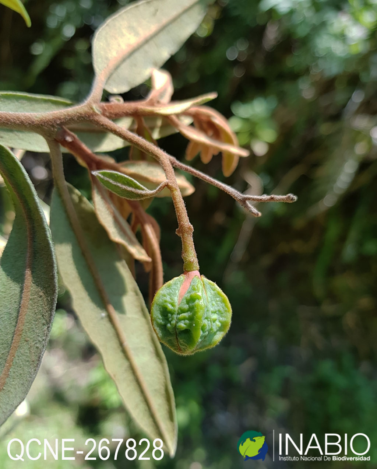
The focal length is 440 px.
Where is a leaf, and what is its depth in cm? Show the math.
Pixel: (120, 325)
Edges: (56, 192), (172, 454)
Apparent span = √((172 - 56)² + (454 - 192)²) = 287 px
Physical span ≈ 7.8 cm
Distance from the camera = focal length × physical span / apparent span = 440 × 7.8 / 287 = 12.0 cm
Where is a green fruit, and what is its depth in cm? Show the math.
Pixel: (191, 314)
Edges: (167, 345), (212, 282)
Apparent span = √((212 - 167)² + (345 - 282)²) = 77 px
Physical span ≈ 1.7 cm
Distance from the camera = focal length × physical span / apparent span = 440 × 1.7 / 77 = 9.7 cm
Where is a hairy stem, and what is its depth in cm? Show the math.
Pixel: (171, 184)
Edges: (101, 115), (198, 269)
Apparent span = √((198 - 101)² + (269 - 115)²) = 182 px
Physical span ≈ 3.9 cm
Distance from the camera = focal length × physical span / apparent span = 440 × 3.9 / 182 = 9.4 cm
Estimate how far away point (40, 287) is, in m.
0.101
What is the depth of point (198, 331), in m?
0.091
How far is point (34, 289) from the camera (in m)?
0.101
